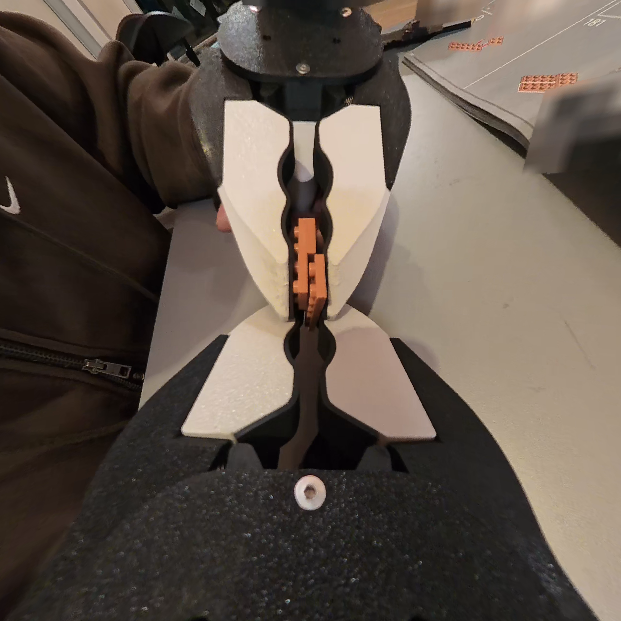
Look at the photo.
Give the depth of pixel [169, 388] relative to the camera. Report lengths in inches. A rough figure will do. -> I'd estimate 3 in.
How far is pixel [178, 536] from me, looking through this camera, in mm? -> Around 44 mm.
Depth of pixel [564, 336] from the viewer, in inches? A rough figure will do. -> Around 5 in.
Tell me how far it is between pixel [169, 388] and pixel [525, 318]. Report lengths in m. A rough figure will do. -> Best guess: 0.17 m.
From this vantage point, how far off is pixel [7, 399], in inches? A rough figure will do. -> About 6 in from the camera.
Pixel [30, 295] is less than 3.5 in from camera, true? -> Nope
